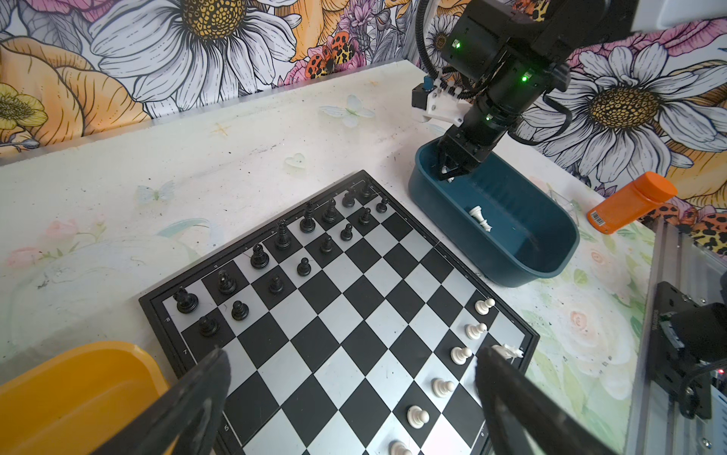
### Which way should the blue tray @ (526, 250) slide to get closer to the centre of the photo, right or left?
left

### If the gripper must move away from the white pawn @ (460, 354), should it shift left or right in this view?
left

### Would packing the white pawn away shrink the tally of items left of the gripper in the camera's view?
no

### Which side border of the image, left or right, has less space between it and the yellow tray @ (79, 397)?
left

